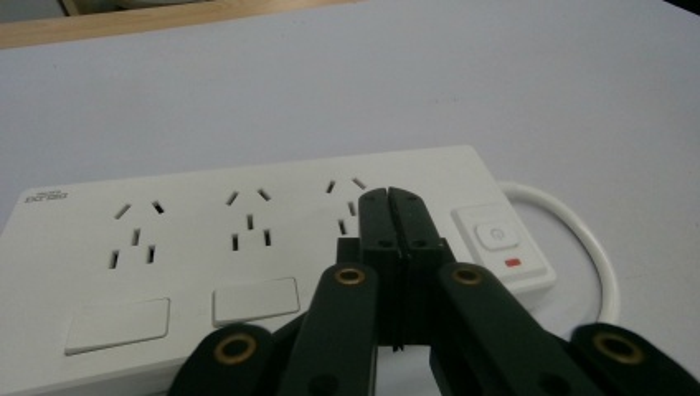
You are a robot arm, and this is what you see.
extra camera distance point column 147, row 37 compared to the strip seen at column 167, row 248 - 14.9 cm
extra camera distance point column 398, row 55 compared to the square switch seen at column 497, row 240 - 14.9 cm
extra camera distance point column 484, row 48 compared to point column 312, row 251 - 18.1 cm
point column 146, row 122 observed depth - 22.1 cm
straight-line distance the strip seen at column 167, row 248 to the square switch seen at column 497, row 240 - 13.5 cm
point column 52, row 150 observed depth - 20.0 cm
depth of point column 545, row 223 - 19.5 cm
